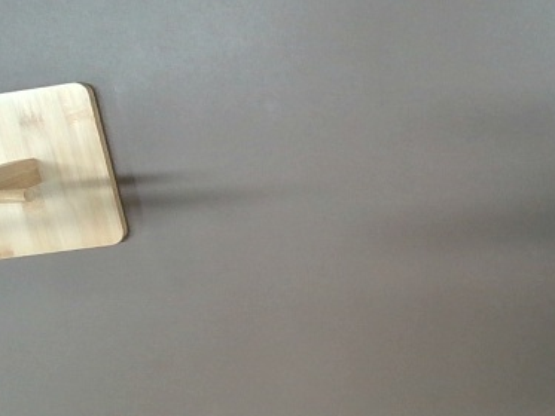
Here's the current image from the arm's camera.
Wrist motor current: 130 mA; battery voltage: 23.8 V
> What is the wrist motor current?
The wrist motor current is 130 mA.
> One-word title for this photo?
Shadow
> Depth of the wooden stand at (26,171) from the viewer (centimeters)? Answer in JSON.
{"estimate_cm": 56.4}
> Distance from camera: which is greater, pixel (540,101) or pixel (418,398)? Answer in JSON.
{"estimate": "pixel (418,398)"}
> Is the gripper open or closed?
The gripper isn't visible in this photo, so I can't tell.
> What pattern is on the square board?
Pale wood grain
